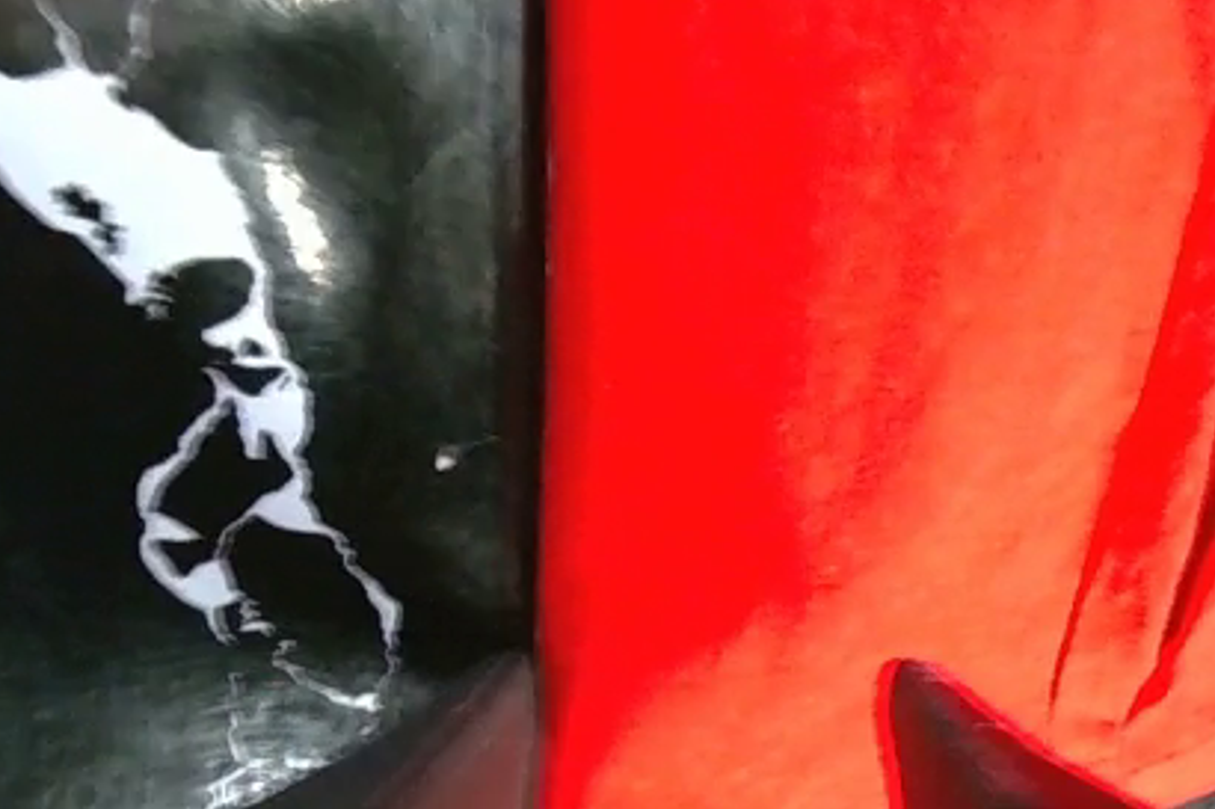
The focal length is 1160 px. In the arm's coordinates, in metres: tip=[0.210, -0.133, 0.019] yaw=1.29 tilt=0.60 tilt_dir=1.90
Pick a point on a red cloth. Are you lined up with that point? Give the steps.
Red cloth: at (1097, 226)
Going straight down, the gripper lands at: (672, 658)
Error right in the image ≈ 0.068 m
Error up in the image ≈ 0.050 m
Image right, in the arm's axes = (cos(yaw), sin(yaw)) = (cos(1.29), sin(1.29)) = (0.277, 0.961)
Image up, in the arm's axes = (-sin(yaw), cos(yaw)) = (-0.961, 0.277)
Move = error right * image right + error up * image up = 0.068 * (0.277, 0.961) + 0.050 * (-0.961, 0.277) = (-0.029, 0.079) m
New position = tip + move = (0.210, -0.133) + (-0.029, 0.079) = (0.181, -0.054) m
Length of the move = sqrt((-0.029)^2 + 0.079^2) = 0.084 m
Lined up (within 0.02 m)? 0.084 >= 0.02, so no
